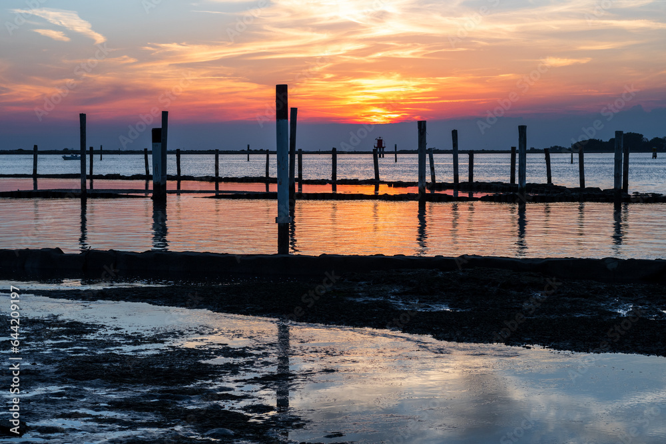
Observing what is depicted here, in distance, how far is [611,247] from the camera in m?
14.4

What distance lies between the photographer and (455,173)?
1678 inches

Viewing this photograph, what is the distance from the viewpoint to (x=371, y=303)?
294 inches

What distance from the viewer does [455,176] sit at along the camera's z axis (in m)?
43.3

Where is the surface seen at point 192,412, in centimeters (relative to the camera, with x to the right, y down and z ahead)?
(-83, 113, 396)

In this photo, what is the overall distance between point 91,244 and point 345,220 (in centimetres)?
860

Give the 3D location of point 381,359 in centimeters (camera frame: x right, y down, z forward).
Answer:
(38, 108, 523)

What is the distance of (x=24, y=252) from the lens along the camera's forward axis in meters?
10.5

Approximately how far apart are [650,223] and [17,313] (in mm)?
18318

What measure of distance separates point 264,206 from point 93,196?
33.2 ft

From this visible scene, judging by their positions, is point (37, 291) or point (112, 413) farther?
point (37, 291)

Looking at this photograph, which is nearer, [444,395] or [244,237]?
[444,395]

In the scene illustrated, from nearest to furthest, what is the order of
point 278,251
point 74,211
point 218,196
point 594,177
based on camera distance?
1. point 278,251
2. point 74,211
3. point 218,196
4. point 594,177

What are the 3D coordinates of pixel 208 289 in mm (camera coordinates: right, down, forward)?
(-1521, 824, 8203)

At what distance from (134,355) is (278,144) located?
5957 millimetres

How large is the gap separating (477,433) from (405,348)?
1870 millimetres

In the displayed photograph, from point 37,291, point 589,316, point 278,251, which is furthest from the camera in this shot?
point 278,251

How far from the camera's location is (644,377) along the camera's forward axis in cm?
478

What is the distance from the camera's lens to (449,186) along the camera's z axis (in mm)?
45531

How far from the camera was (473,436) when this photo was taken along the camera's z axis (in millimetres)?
3693

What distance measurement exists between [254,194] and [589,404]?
29622mm

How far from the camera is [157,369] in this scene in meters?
4.85

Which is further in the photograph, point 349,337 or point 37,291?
point 37,291
